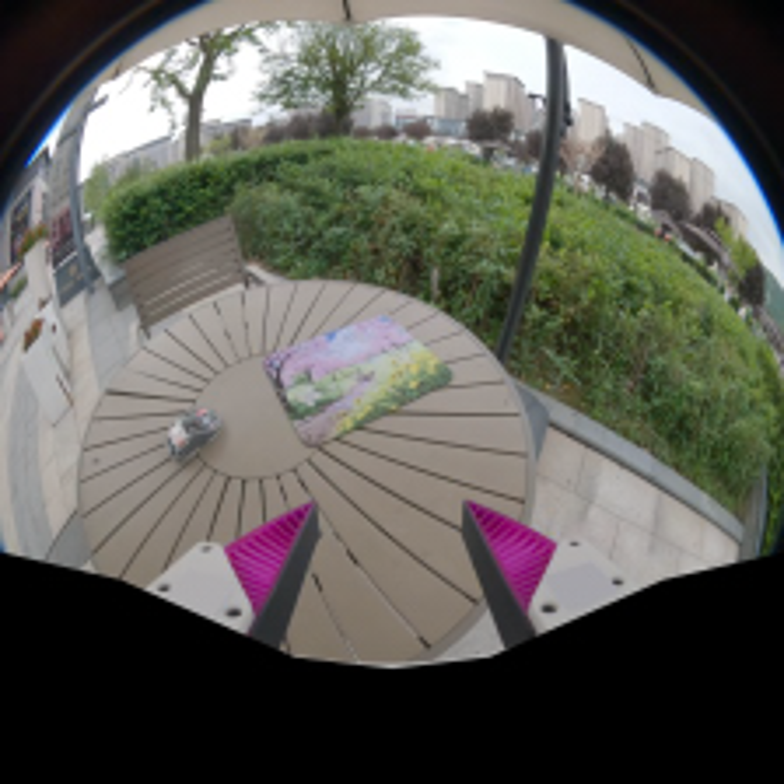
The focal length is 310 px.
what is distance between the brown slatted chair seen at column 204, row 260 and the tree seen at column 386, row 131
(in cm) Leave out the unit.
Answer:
514.8
